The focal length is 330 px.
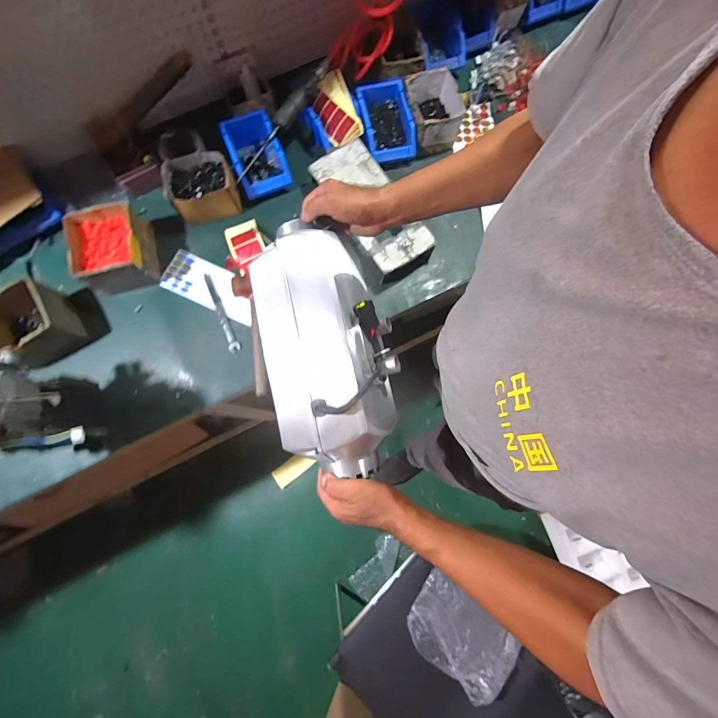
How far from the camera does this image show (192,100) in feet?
2.79

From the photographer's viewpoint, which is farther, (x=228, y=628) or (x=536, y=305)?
(x=228, y=628)

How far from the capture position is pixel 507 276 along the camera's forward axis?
262 mm

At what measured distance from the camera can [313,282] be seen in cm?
51.3

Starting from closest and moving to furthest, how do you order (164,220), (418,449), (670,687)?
1. (670,687)
2. (164,220)
3. (418,449)

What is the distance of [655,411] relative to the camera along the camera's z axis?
0.508 ft

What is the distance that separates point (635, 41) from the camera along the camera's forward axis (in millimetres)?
188

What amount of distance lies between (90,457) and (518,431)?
0.85 meters

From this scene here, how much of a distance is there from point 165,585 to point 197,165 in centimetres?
150.0

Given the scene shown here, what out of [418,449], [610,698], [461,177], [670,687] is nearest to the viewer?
[670,687]

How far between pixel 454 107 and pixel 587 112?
0.79m

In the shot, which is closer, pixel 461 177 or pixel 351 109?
pixel 461 177

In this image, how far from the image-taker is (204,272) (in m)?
0.80

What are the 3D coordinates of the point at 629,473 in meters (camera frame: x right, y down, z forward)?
(0.140, 0.059, 0.171)

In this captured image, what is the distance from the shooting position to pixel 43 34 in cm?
65.3

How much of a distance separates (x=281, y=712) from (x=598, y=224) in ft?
5.79

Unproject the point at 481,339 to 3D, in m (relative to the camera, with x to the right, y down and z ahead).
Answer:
(0.114, -0.018, 0.308)

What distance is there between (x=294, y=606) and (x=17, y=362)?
131.2 cm

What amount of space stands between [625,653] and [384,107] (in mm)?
1049

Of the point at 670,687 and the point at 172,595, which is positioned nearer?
the point at 670,687

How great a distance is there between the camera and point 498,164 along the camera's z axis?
0.41m

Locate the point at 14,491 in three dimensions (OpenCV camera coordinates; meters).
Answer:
(-0.731, 0.282, 0.702)

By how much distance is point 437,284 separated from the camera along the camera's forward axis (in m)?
0.79
